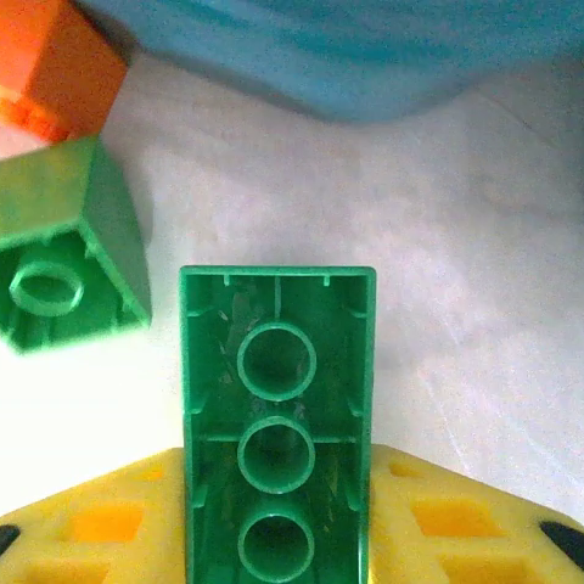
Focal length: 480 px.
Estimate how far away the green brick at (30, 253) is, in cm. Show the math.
True span ≈ 4.0 cm
Endpoints: (9, 158), (51, 346)
Span in the image = √((51 - 9)² + (346 - 158)²) = 193 px
Distance from the camera = focal length · true span / span in the image = 480 · 4.0 / 193 = 9.9 cm
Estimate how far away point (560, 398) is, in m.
0.111
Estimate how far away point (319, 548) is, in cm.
9.0
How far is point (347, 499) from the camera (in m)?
0.085
